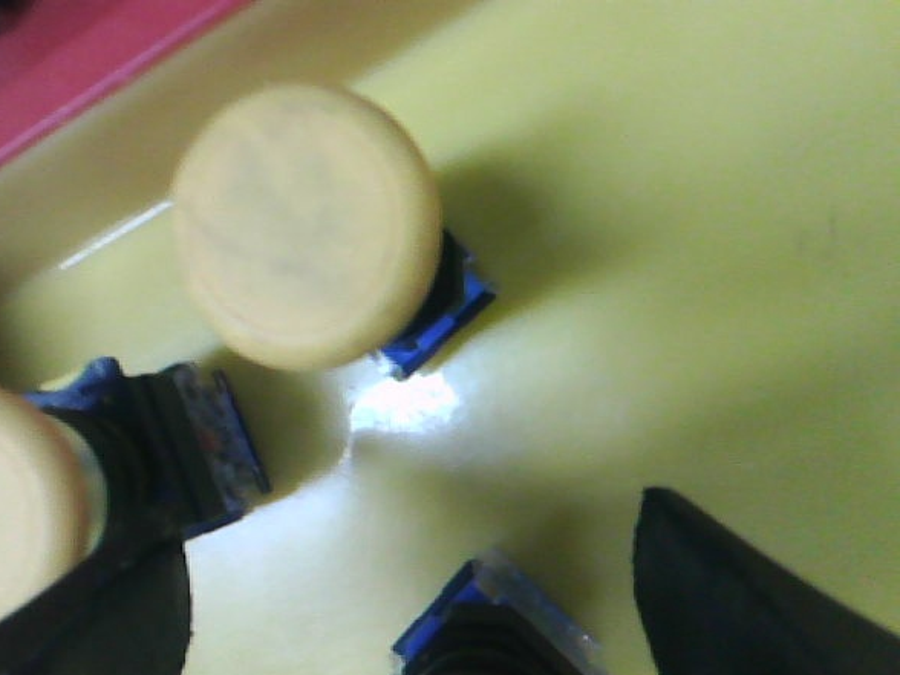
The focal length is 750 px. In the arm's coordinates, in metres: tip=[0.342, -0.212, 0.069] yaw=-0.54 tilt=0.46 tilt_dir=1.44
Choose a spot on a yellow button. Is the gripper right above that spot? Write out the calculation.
Yellow button: at (309, 205)
Spot straight below the gripper: (472, 503)
Gap right in the image ≈ -0.011 m
Gap up in the image ≈ 0.050 m
Image right, in the arm's axes = (cos(yaw), sin(yaw)) = (cos(-0.54), sin(-0.54)) = (0.858, -0.514)
Image up, in the arm's axes = (-sin(yaw), cos(yaw)) = (0.514, 0.858)
Move = gap right × image right + gap up × image up = -0.011 × (0.858, -0.514) + 0.050 × (0.514, 0.858) = (0.016, 0.049) m
New position = tip + move = (0.342, -0.212) + (0.016, 0.049) = (0.358, -0.163) m
Length of the move = √(0.016² + 0.049²) = 0.052 m
Lined up (within 0.02 m)? 0.052 ≥ 0.02, so no
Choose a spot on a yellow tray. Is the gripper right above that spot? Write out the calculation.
Yellow tray: at (666, 175)
Spot straight below the gripper: (472, 503)
Gap right in the image ≈ 0.045 m
Gap up in the image ≈ 0.071 m
Image right, in the arm's axes = (cos(yaw), sin(yaw)) = (cos(-0.54), sin(-0.54)) = (0.858, -0.514)
Image up, in the arm's axes = (-sin(yaw), cos(yaw)) = (0.514, 0.858)
Move = gap right × image right + gap up × image up = 0.045 × (0.858, -0.514) + 0.071 × (0.514, 0.858) = (0.075, 0.038) m
New position = tip + move = (0.342, -0.212) + (0.075, 0.038) = (0.417, -0.174) m
Length of the move = √(0.075² + 0.038²) = 0.084 m
Lined up (within 0.02 m)? 0.084 ≥ 0.02, so no
